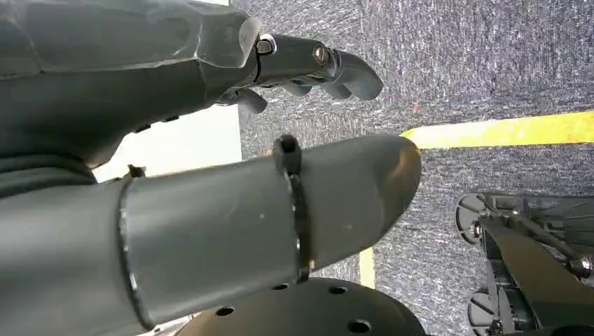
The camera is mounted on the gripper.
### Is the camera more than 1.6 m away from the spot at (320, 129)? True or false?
False.

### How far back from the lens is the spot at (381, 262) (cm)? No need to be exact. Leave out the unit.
70

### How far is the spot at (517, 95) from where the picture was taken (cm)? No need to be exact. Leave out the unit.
46

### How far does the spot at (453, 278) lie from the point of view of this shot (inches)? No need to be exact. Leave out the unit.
23

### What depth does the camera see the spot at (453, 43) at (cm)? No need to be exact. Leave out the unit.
52

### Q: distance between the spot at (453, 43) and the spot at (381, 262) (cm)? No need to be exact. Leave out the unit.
48

